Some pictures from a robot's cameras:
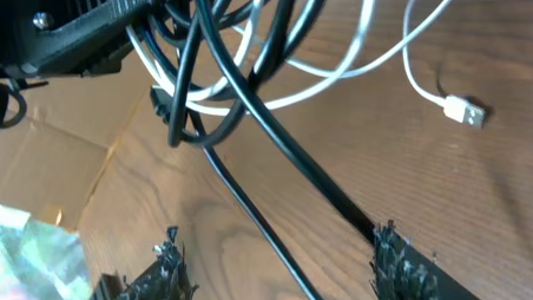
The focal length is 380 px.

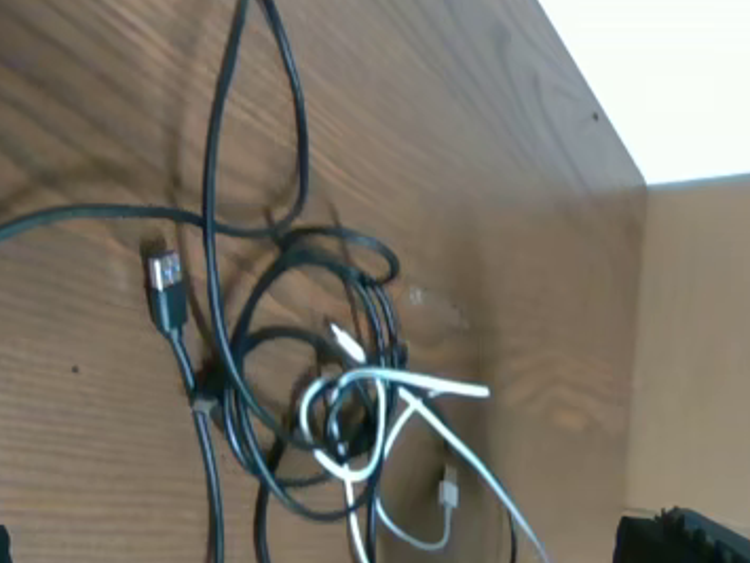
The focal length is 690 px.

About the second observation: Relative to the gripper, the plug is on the left.
